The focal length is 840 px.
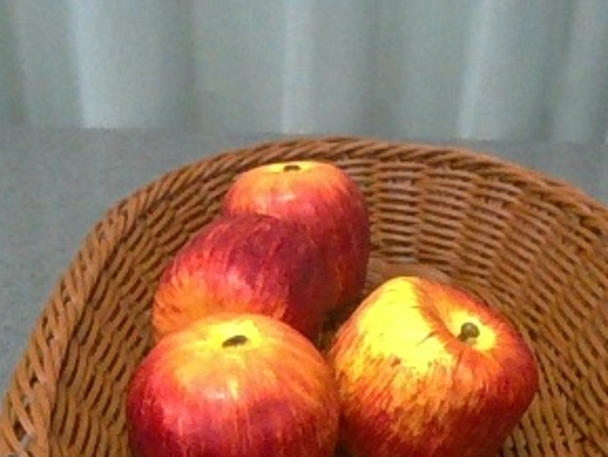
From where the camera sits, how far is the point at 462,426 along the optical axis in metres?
0.257

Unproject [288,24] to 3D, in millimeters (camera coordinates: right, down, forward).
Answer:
(-12, -151, 635)

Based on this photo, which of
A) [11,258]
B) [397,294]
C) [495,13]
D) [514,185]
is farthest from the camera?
[495,13]

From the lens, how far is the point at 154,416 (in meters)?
0.239

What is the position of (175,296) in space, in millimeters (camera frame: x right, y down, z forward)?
(-47, 25, 307)

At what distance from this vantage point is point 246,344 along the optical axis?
25.1 cm

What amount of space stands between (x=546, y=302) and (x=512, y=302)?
0.020m

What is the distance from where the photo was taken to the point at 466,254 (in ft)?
1.386

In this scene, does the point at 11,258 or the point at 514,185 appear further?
the point at 11,258

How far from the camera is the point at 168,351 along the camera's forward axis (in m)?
0.251

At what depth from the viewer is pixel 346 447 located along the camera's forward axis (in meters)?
0.276

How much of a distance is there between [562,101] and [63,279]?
48.7cm

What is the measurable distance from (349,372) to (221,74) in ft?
1.487

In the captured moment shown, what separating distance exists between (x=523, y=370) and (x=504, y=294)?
136mm

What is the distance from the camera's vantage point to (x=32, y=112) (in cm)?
70.6

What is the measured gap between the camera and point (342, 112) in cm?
67.4

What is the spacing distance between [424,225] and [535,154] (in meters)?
0.248

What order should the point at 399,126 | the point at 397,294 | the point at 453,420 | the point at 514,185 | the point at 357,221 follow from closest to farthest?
the point at 453,420
the point at 397,294
the point at 357,221
the point at 514,185
the point at 399,126

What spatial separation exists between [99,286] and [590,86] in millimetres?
483

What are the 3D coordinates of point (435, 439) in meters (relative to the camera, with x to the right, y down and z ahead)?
(0.041, 0.066, 0.259)

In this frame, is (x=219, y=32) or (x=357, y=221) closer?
(x=357, y=221)

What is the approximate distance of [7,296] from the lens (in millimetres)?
424
